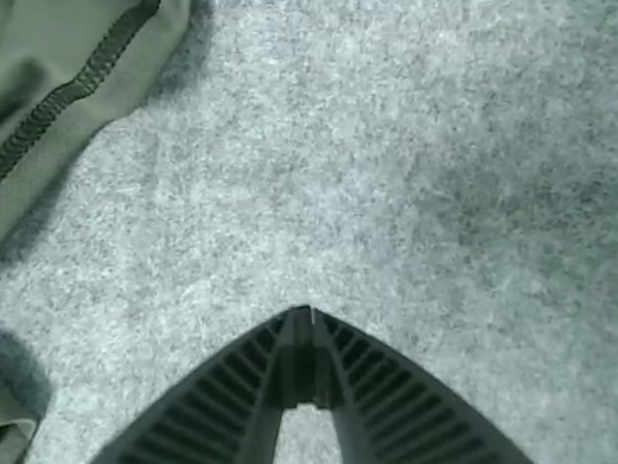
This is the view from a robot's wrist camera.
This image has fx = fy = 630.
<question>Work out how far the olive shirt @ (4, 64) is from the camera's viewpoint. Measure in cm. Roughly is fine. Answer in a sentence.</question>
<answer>It's roughly 17 cm from the lens.</answer>
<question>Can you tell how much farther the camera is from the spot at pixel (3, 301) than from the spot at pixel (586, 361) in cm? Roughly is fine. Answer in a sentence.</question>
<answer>The spot at pixel (3, 301) is 3 cm farther back.</answer>
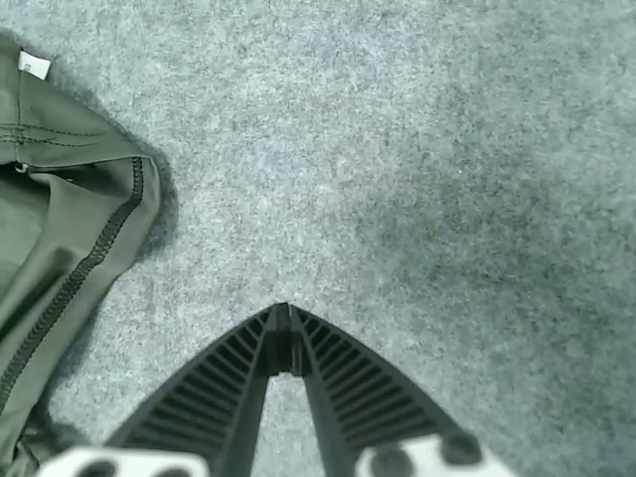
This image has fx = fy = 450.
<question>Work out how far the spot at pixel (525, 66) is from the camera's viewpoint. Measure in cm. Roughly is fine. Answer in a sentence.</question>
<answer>It's roughly 20 cm from the lens.</answer>
